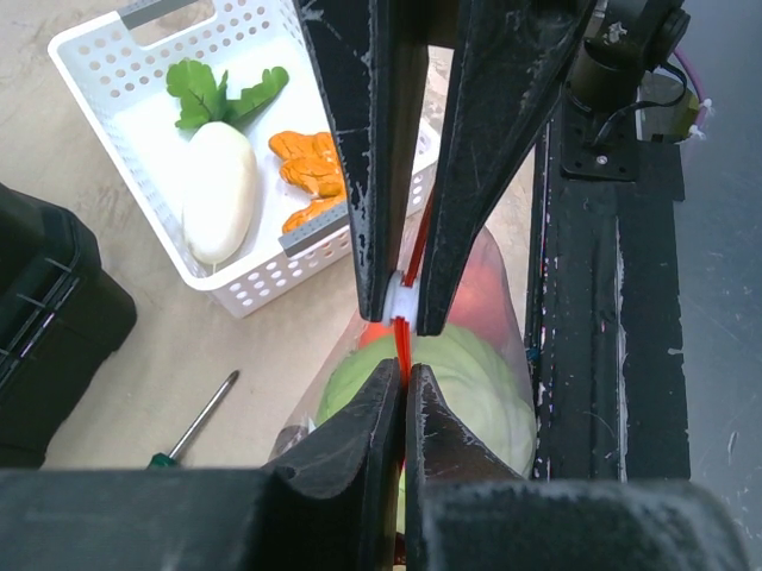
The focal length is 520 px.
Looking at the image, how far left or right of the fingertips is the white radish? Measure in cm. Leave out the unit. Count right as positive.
-16.4

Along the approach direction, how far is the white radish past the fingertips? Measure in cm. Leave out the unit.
27.1

